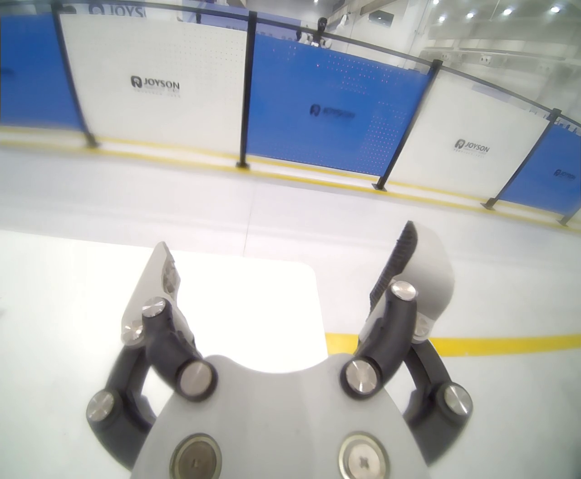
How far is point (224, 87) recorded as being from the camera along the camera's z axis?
1.744 meters

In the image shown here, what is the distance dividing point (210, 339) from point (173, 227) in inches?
47.70

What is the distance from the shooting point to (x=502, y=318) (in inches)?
49.04

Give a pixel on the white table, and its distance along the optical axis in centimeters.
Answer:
(68,281), 38.1 centimeters

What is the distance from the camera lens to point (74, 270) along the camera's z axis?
400 mm

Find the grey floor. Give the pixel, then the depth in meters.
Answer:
(180, 198), 1.600 meters

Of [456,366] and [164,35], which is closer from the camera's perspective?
[456,366]

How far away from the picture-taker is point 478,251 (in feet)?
5.595

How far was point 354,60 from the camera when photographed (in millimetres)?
1624

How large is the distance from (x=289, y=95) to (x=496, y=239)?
2.240m

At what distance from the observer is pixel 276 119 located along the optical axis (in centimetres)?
189.6

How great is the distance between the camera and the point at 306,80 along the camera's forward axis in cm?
170.8

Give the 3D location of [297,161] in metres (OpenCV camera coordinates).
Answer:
(0.138, -0.682, 2.129)

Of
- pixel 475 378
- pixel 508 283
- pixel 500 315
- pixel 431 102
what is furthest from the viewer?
pixel 431 102

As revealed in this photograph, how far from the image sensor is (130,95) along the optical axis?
70.02 inches

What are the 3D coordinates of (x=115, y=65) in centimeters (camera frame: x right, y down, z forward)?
(-132.0, -132.0, 163.1)

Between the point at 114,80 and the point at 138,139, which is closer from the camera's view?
the point at 114,80

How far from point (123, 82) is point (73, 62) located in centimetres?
41.8

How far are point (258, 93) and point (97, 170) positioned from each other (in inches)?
56.70
